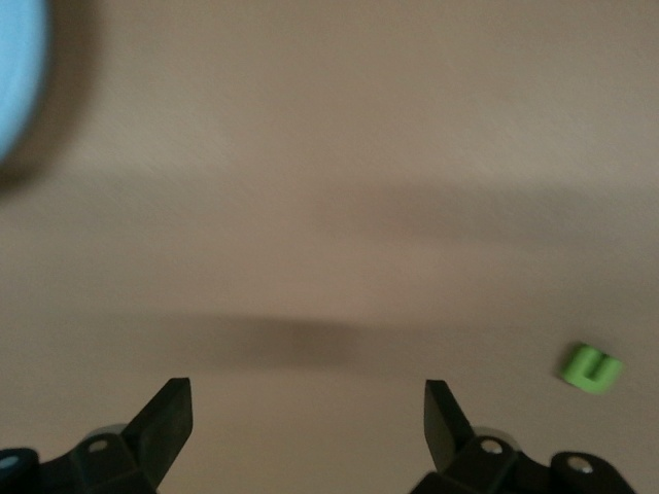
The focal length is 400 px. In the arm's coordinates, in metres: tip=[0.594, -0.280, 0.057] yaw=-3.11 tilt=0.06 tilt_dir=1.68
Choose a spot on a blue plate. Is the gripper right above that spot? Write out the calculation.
Blue plate: at (24, 18)
Where the gripper would land: (314, 343)
Gap right in the picture ≈ -0.123 m
Gap up in the picture ≈ 0.164 m
Picture right, in the arm's axes = (cos(yaw), sin(yaw)) = (cos(-3.11), sin(-3.11)) = (-1.000, -0.032)
Picture up, in the arm's axes = (-sin(yaw), cos(yaw)) = (0.032, -1.000)
Move = gap right × picture right + gap up × picture up = -0.123 × (-1.000, -0.032) + 0.164 × (0.032, -1.000) = (0.128, -0.160) m
New position = tip + move = (0.594, -0.280) + (0.128, -0.160) = (0.722, -0.440) m
Distance to move = √(0.128² + (-0.160)²) = 0.205 m
Lined up (within 0.02 m)? 0.205 ≥ 0.02, so no
